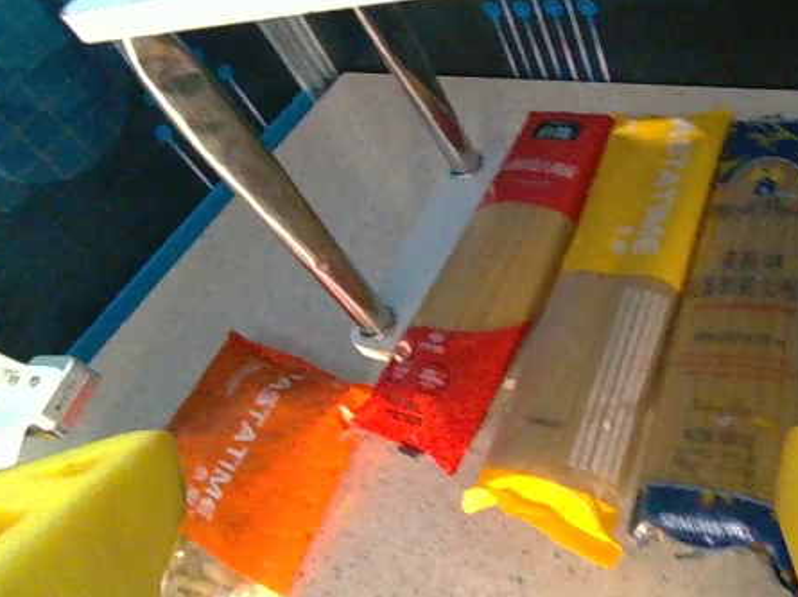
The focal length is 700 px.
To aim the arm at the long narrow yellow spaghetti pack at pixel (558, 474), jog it forty-four millimetres right and two hundred five millimetres down.
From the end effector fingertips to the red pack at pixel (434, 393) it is three hundred twenty-nine millimetres.
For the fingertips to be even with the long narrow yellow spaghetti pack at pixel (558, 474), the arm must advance one hundred eighty-seven millimetres.
